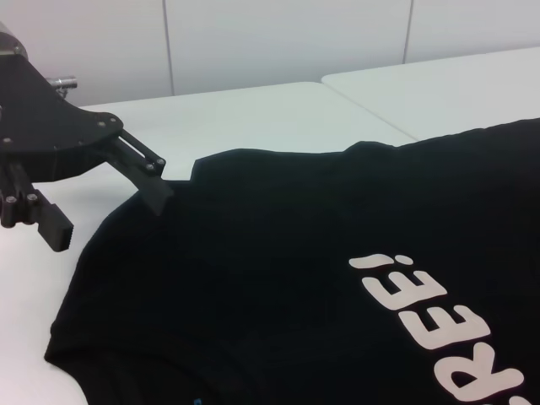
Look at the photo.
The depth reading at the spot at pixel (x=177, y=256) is 15.4 inches.
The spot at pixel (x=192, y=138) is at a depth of 23.8 inches.
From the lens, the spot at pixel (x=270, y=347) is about 12.5 inches away.
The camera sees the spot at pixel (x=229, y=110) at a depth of 27.0 inches.
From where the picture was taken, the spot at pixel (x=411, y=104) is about 27.7 inches away.
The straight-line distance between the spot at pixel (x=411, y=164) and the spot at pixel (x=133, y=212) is 11.1 inches.
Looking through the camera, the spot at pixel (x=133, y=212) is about 17.3 inches away.
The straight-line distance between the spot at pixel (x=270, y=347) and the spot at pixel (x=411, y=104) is 19.2 inches.
